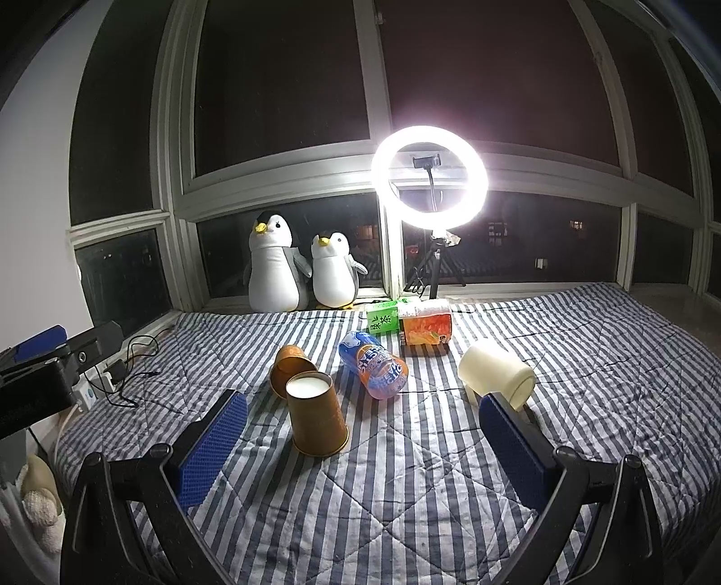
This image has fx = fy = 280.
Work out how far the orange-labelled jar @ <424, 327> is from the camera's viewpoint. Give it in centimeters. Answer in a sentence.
Along the camera's viewing axis, the orange-labelled jar @ <424, 327> is 49.3 cm out.

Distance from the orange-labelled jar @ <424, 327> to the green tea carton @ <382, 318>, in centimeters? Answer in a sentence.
The segment joining the green tea carton @ <382, 318> and the orange-labelled jar @ <424, 327> has a length of 11.1 cm.

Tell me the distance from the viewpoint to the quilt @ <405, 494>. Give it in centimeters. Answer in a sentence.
In camera coordinates, the quilt @ <405, 494> has a depth of 24.3 cm.

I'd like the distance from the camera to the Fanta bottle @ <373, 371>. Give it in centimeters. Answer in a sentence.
From the viewpoint of this photo, the Fanta bottle @ <373, 371> is 37.3 cm away.

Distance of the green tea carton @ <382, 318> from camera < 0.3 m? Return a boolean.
false

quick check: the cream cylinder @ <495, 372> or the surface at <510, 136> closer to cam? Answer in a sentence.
Looking at the cream cylinder @ <495, 372> and the surface at <510, 136>, what sits nearer the lens is the cream cylinder @ <495, 372>.

